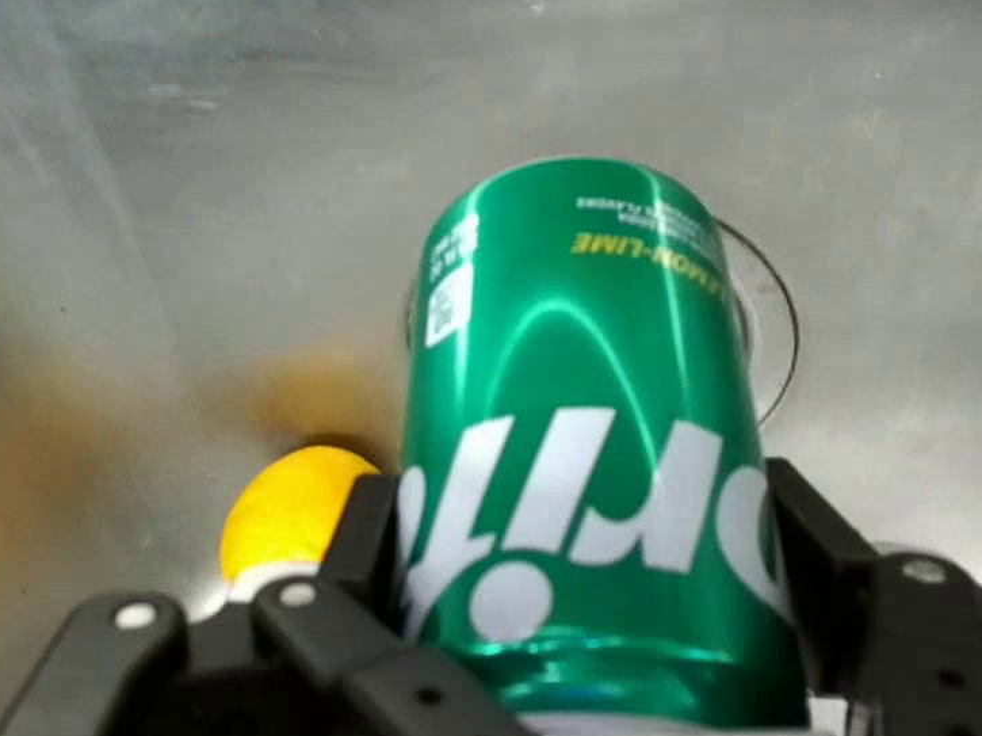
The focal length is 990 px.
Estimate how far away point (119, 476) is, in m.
0.33
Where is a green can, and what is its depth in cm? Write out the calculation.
Location: (579, 338)
Edges: (403, 452), (760, 439)
Apparent span = sqrt((760 - 403)^2 + (452 - 439)^2) = 357 px
Actual span: about 4.9 cm
Depth = focal length * actual span / apparent span = 990 * 4.9 / 357 = 13.6 cm
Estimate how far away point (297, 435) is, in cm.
32.7
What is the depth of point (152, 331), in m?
0.30
